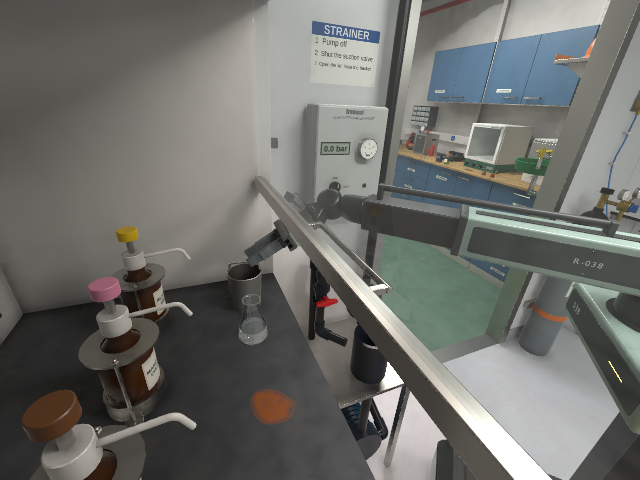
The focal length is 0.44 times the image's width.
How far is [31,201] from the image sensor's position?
0.671 m

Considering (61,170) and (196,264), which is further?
(196,264)

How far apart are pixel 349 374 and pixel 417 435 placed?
70.6 centimetres

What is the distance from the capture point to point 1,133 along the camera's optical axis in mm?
606

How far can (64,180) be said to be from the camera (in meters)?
0.678

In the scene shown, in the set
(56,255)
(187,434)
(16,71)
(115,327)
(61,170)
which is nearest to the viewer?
(115,327)

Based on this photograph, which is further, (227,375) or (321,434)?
(227,375)

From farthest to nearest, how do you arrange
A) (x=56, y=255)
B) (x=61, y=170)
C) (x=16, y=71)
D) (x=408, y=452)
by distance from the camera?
(x=408, y=452), (x=56, y=255), (x=61, y=170), (x=16, y=71)

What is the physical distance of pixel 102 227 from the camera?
748mm

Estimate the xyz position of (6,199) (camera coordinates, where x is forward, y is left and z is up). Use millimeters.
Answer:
(653, 696, 90)

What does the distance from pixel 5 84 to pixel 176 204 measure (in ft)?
1.246

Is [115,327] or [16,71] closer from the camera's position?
[115,327]

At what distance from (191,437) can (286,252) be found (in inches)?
25.65

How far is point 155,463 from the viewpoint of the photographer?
0.471 meters

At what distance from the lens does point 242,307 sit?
0.798 m

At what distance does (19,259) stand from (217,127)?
22.53 inches

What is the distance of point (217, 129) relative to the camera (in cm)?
75.5

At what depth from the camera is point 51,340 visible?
2.255 feet

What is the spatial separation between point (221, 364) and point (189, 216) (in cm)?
40.7

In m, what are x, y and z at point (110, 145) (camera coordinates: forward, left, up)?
(0.684, 0.488, 0.220)

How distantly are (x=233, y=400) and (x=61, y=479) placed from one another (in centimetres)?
30.6

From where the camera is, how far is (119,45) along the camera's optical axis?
619 mm

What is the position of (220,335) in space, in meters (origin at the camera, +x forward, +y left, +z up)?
(0.729, 0.247, -0.237)
